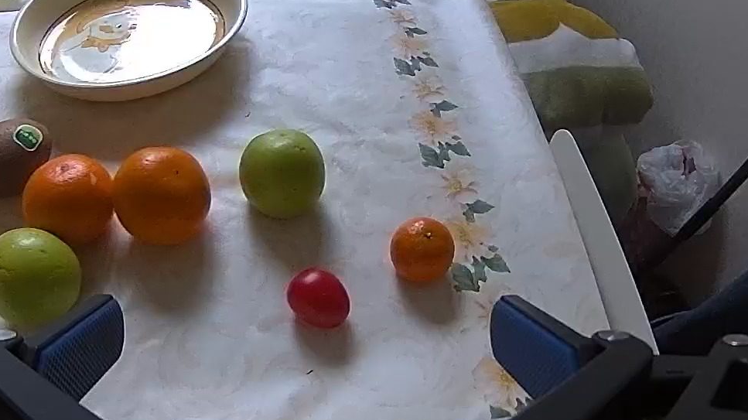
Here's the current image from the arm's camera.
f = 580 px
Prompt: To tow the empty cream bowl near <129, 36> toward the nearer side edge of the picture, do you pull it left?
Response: yes

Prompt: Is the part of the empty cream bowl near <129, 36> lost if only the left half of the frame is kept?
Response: no

